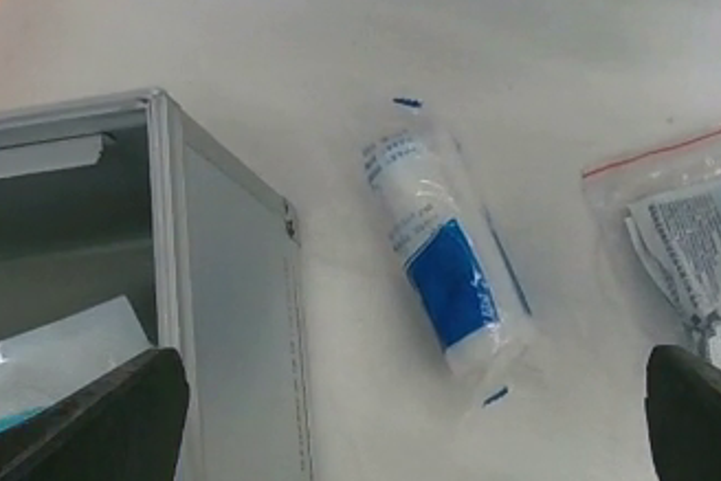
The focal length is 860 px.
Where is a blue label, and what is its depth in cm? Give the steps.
Location: (447, 277)
Edges: (429, 240), (473, 331)
Size in the image = sqrt((473 - 429)**2 + (331 - 240)**2) = 101 px
Physical size ~ 3.3 cm
Distance = focal length * physical size / size in the image = 860 * 3.3 / 101 = 28.1 cm
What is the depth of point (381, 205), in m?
0.297
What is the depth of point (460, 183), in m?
0.290
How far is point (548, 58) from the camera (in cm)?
32.0
